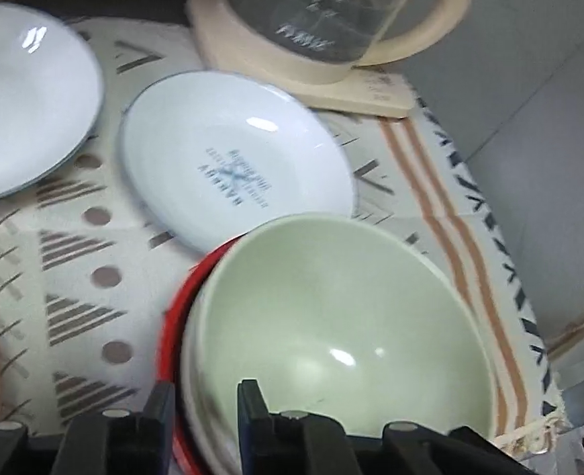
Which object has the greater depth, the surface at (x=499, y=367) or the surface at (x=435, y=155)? the surface at (x=435, y=155)
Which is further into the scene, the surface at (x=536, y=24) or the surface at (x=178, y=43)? the surface at (x=536, y=24)
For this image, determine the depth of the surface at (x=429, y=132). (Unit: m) 0.521 meters
